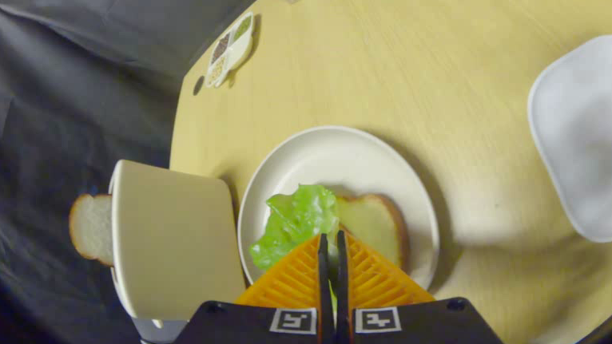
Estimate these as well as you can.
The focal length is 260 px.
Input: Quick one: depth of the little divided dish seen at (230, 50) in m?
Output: 0.472m
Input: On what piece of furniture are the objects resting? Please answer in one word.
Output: Table
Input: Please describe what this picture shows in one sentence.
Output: A gripper with orange ribbed fingers reaches over a white plate holding a green lettuce leaf and a slice of bread, with a cream-colored toaster-like object holding bread to the left, a small divided dish at the upper left and a white container at the right.
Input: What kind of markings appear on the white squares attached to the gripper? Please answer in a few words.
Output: Black-and-white blocky marker patterns
